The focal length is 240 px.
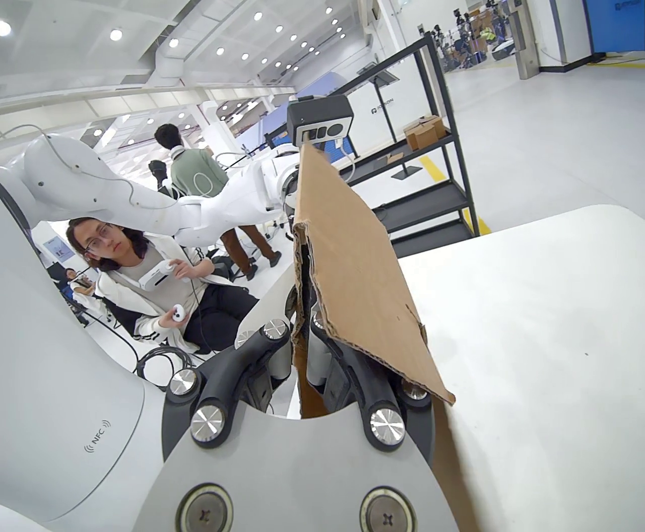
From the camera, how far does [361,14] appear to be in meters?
4.219

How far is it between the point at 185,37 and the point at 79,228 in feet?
13.661

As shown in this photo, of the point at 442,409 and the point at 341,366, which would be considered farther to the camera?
the point at 442,409

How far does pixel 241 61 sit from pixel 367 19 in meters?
2.506

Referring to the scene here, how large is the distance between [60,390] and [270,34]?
5.970 metres

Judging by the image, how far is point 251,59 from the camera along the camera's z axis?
14.917 feet

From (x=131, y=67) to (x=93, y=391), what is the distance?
460.3 centimetres

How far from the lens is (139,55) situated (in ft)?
10.223

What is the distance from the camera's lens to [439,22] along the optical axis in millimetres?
3517

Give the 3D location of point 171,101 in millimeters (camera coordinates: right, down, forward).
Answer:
(-2239, -2622, 3927)

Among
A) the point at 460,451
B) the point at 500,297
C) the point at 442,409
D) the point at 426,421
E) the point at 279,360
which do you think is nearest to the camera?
the point at 426,421

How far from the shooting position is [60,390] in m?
0.263

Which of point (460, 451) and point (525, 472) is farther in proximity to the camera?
point (460, 451)

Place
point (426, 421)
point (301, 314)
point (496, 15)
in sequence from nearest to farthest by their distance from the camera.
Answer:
1. point (426, 421)
2. point (301, 314)
3. point (496, 15)

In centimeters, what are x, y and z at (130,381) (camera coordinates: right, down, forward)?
(-26.6, 18.8, 36.1)

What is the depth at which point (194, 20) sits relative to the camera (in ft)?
10.461

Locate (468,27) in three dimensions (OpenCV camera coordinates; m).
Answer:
(2.533, -3.550, 3.296)

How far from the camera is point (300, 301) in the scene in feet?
0.345

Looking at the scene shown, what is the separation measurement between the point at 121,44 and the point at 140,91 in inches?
31.33

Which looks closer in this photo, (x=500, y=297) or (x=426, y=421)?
(x=426, y=421)

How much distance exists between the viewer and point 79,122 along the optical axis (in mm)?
2779

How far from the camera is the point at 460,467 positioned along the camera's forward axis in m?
0.234

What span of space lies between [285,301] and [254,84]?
19.341 feet
